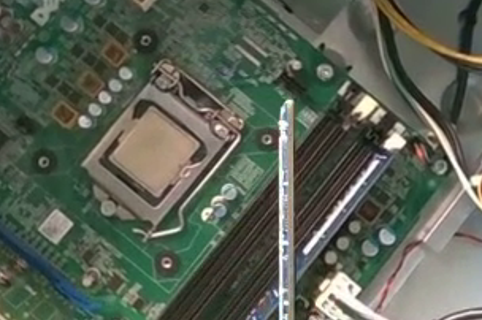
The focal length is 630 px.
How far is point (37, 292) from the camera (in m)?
0.26
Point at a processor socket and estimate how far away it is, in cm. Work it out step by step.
Position in the image: (175, 135)
Opposite edges: (117, 213), (209, 94)
Span in pixels = √((209 - 117)² + (213 - 94)²) = 150 px
Physical span ≈ 7.1 cm
Distance = focal length · physical span / span in pixels = 630 · 7.1 / 150 = 29.8 cm
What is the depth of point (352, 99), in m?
0.30
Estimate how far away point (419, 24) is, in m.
0.32
